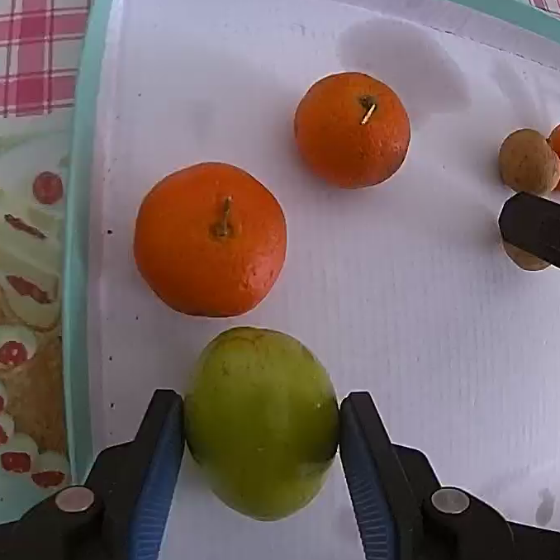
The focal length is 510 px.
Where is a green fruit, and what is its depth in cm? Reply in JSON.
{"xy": [263, 405], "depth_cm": 10.6}
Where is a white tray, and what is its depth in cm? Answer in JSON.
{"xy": [538, 398], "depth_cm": 17.6}
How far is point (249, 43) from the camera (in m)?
0.165
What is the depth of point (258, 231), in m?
0.121
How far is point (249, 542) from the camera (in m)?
0.137
